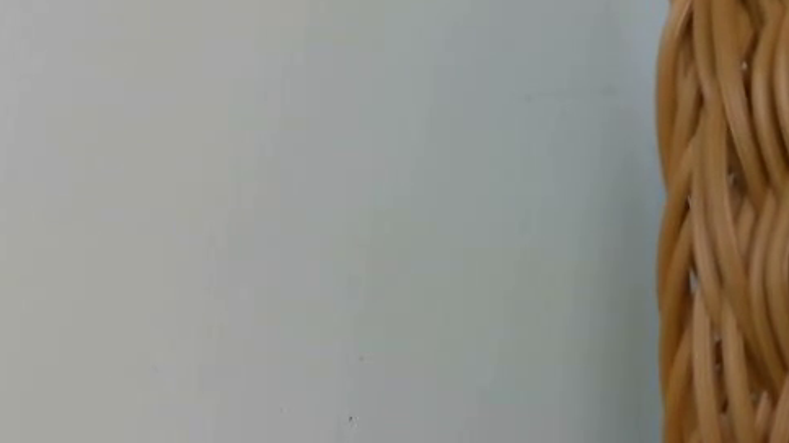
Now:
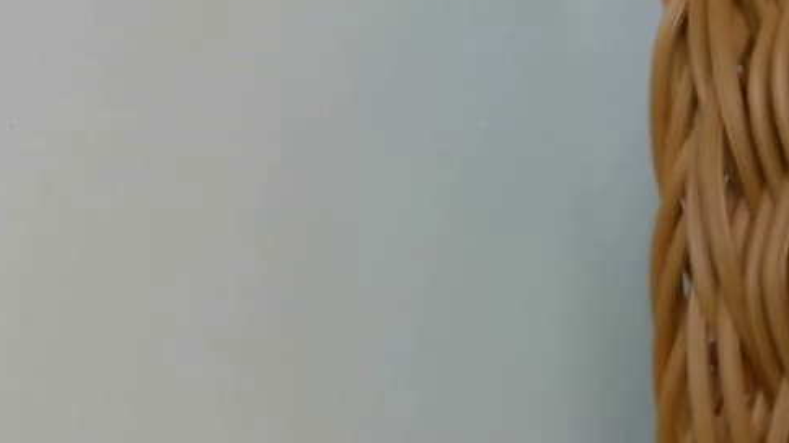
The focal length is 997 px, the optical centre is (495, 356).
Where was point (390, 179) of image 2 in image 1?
[399, 63]
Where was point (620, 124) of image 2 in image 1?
[641, 13]
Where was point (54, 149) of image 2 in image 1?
[45, 15]
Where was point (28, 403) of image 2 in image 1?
[22, 283]
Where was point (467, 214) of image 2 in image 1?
[479, 103]
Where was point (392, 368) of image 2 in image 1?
[399, 263]
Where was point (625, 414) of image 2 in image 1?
[636, 318]
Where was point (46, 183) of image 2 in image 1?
[37, 52]
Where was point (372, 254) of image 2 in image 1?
[379, 142]
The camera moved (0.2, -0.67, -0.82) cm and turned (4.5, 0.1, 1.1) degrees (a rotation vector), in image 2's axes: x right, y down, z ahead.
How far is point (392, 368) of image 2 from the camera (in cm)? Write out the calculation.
Match in image 1: (399, 263)
Lens distortion: small
Without the rotation = (399, 263) rotated by (-4.5, -0.1, -1.1) degrees = (397, 343)
Parallax in y = 343 - 368 = -25 px
Pixels from centre = 343 - 356 = -13 px
Depth = (focal length × move down - pixels from centre × move ahead) / parallax = (997 × (-0.67) - (-13) × (-0.82)) / (-25) = (-667.99 - 10.66) / (-25) = -678.65 / (-25) = 27.1 cm
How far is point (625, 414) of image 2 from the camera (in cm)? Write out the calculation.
Match in image 1: (636, 318)
Lens distortion: small
Without the rotation = (636, 318) rotated by (-4.5, -0.1, -1.1) degrees = (634, 394)
Parallax in y = 394 - 414 = -20 px
Pixels from centre = 394 - 356 = 38 px
Depth = (focal length × move down - pixels from centre × move ahead) / parallax = (997 × (-0.67) - 38 × (-0.82)) / (-20) = (-667.99 - (-31.16)) / (-20) = -636.83 / (-20) = 31.8 cm
